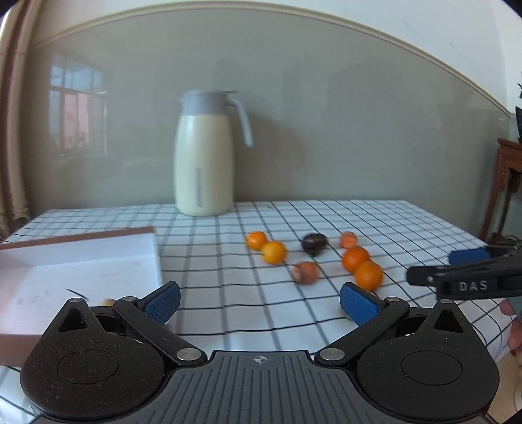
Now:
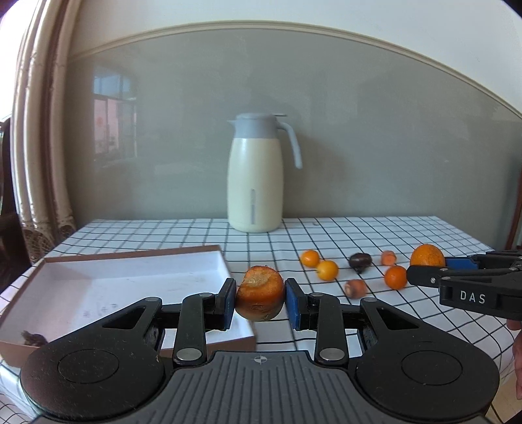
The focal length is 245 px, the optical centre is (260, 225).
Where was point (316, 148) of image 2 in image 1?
[272, 128]
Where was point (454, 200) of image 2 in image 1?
[425, 185]
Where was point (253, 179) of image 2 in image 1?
[199, 158]
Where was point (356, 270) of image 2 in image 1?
[309, 253]
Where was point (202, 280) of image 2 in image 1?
[137, 265]
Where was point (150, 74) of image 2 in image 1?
[105, 58]
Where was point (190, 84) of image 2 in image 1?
[142, 66]
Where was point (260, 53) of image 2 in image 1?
[215, 32]
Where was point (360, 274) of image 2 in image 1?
[313, 257]
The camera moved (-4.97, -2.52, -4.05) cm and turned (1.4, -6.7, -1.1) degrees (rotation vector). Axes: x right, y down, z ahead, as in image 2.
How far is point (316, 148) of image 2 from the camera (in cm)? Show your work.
Same point in image 1: (272, 128)
Lens distortion: too large to triangulate
Estimated depth: about 63.6 cm
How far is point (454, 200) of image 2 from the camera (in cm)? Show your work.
Same point in image 1: (425, 185)
Lens distortion: too large to triangulate
Estimated depth: about 71.1 cm
